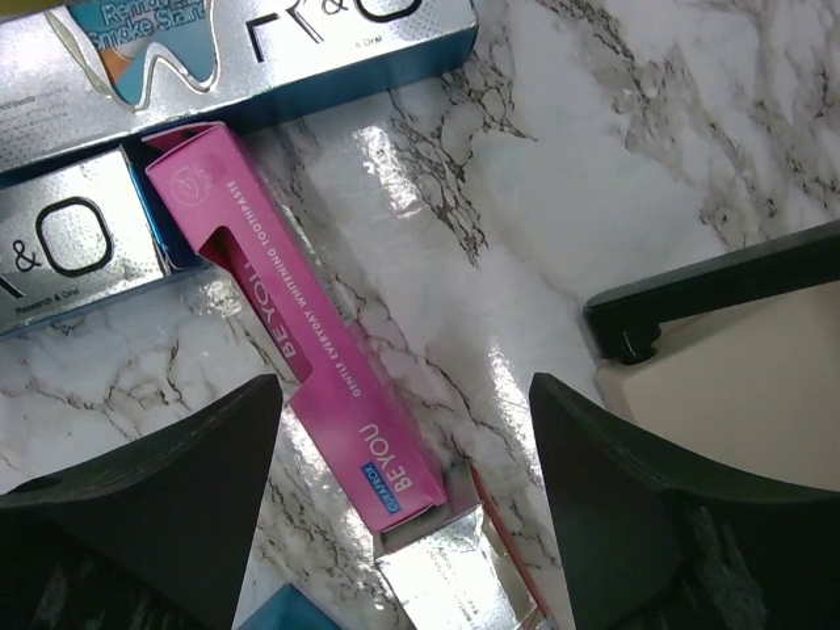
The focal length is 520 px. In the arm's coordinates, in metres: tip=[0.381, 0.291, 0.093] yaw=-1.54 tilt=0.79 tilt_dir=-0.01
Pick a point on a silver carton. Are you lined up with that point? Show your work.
Silver carton: pixel (448, 563)
Going straight down, the gripper lands at: (402, 349)
Gap right in the picture ≈ 0.017 m
Gap up in the picture ≈ -0.075 m
Picture right, in the arm's axes = (cos(yaw), sin(yaw)) = (cos(-1.54), sin(-1.54)) = (0.031, -1.000)
Picture up, in the arm's axes = (-sin(yaw), cos(yaw)) = (1.000, 0.031)
Move = gap right × picture right + gap up × picture up = 0.017 × (0.031, -1.000) + (-0.075) × (1.000, 0.031) = (-0.074, -0.019) m
Goal = tip + move = (0.381, 0.291) + (-0.074, -0.019) = (0.307, 0.272) m
Length of the move = √((-0.074)² + (-0.019)²) = 0.076 m
Lined up (within 0.02 m)? 0.076 ≥ 0.02, so no
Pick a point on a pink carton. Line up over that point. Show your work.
Pink carton: pixel (360, 423)
Going straight down, the gripper lands at: (402, 349)
Gap right in the picture ≈ -0.016 m
Gap up in the picture ≈ -0.022 m
Picture right, in the arm's axes = (cos(yaw), sin(yaw)) = (cos(-1.54), sin(-1.54)) = (0.031, -1.000)
Picture up, in the arm's axes = (-sin(yaw), cos(yaw)) = (1.000, 0.031)
Move = gap right × picture right + gap up × picture up = -0.016 × (0.031, -1.000) + (-0.022) × (1.000, 0.031) = (-0.022, 0.015) m
Goal = tip + move = (0.381, 0.291) + (-0.022, 0.015) = (0.359, 0.306) m
Length of the move = √((-0.022)² + 0.015²) = 0.027 m
Lined up to begin with (within 0.02 m)? 0.027 ≥ 0.02, so no
